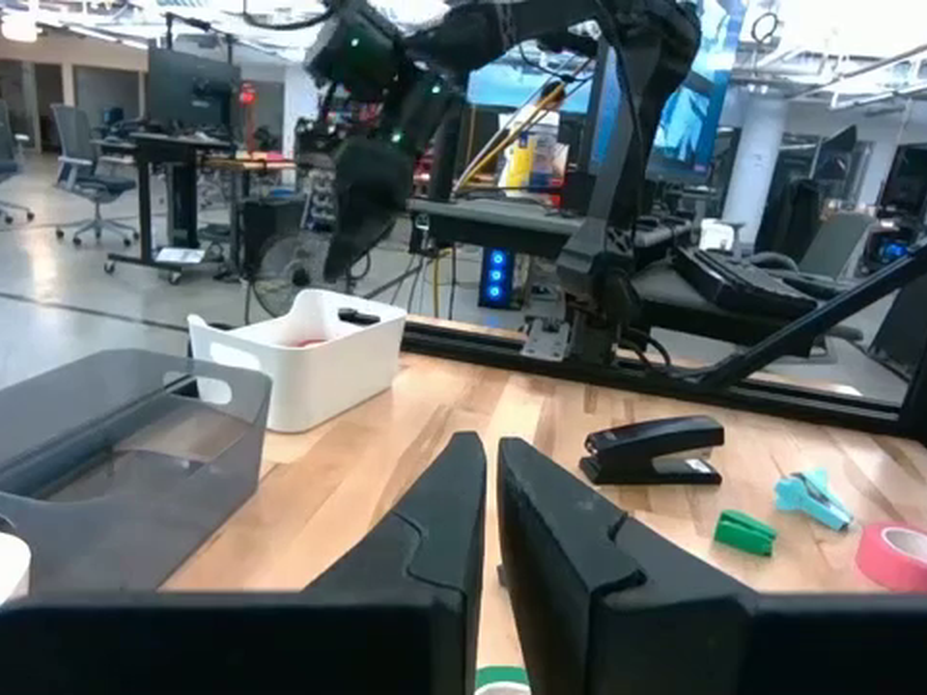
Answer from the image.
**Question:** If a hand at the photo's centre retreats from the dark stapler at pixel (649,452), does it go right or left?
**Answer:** left

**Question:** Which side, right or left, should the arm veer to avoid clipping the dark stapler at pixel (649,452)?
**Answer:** left

